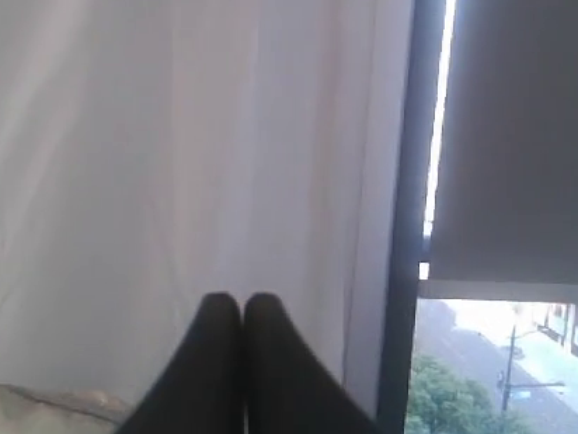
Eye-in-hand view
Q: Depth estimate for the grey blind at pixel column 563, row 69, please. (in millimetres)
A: 785 millimetres.
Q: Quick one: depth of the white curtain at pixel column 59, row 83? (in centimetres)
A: 68.5 centimetres.
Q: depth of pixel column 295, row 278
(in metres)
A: 0.795 metres.
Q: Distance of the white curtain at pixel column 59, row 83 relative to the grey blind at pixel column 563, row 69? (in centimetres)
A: 54.2 centimetres.
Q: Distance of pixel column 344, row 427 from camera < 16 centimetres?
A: Yep.
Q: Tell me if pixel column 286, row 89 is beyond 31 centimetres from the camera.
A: Yep.
